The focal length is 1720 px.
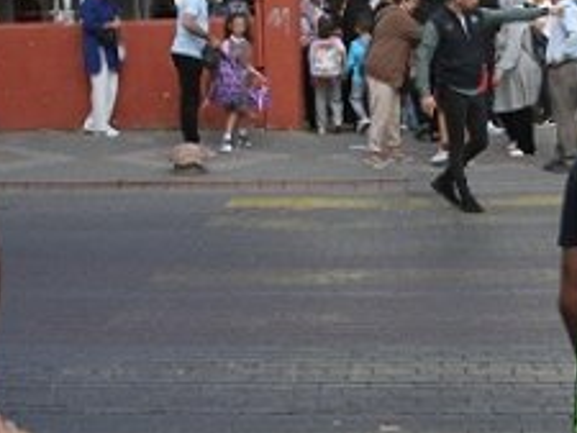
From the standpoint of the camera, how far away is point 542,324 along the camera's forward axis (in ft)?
30.6

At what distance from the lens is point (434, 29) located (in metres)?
14.1

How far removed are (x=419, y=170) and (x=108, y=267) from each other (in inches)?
218

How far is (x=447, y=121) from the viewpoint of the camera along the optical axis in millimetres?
13933

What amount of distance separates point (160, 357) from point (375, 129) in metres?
8.15

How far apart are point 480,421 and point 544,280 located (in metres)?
3.49

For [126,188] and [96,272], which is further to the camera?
[126,188]

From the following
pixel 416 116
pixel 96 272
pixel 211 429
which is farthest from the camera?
pixel 416 116

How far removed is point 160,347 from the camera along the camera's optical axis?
29.5ft

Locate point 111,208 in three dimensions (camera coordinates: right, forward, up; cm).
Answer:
(-148, 1472, 7)

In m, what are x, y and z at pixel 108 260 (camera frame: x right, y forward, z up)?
(-1.21, 11.89, -0.29)

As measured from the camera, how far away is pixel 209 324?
31.4 ft

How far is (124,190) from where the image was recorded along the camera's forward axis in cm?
1597

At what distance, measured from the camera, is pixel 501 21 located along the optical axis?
1527 cm

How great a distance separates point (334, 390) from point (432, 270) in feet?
11.0

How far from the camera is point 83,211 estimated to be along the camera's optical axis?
1460 centimetres

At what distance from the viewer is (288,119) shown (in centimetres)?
1972

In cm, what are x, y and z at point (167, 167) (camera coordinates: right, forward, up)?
(-117, 1695, 48)

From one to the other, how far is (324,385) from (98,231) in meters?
5.50

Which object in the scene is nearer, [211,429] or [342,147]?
[211,429]

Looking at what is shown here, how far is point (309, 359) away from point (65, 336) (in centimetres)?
147

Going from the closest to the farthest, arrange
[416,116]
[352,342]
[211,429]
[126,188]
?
[211,429] < [352,342] < [126,188] < [416,116]

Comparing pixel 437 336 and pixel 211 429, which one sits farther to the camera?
pixel 437 336
